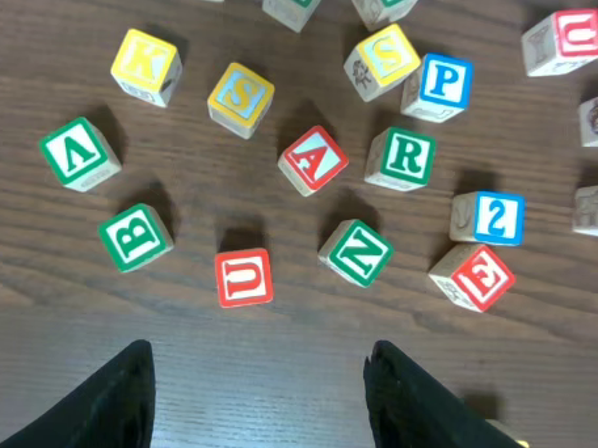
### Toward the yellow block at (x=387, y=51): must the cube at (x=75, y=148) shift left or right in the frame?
right

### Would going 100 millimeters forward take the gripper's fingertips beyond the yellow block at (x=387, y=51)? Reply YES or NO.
NO

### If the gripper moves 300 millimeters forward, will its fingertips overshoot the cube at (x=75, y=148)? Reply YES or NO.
YES

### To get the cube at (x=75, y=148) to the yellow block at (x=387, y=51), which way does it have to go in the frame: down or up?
up

